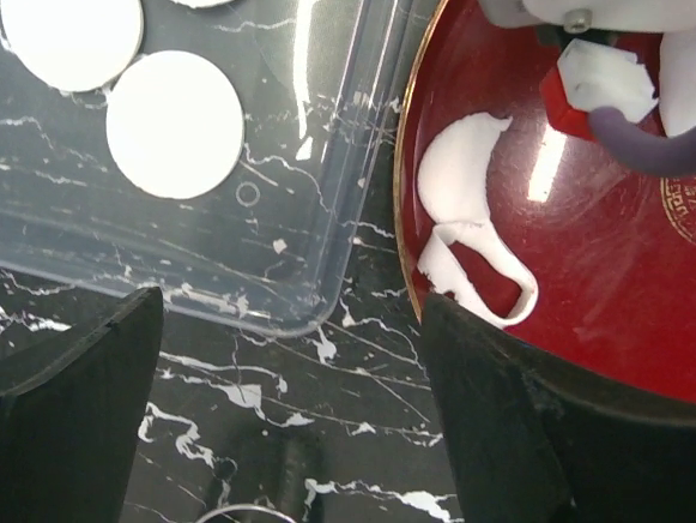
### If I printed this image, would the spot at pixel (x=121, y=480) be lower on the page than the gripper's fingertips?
yes

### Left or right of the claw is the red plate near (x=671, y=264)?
right

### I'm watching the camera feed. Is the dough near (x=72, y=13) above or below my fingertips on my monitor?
above

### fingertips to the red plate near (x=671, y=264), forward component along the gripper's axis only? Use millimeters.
55mm

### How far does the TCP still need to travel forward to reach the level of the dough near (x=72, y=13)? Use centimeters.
13.9cm

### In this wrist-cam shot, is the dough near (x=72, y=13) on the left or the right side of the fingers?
left

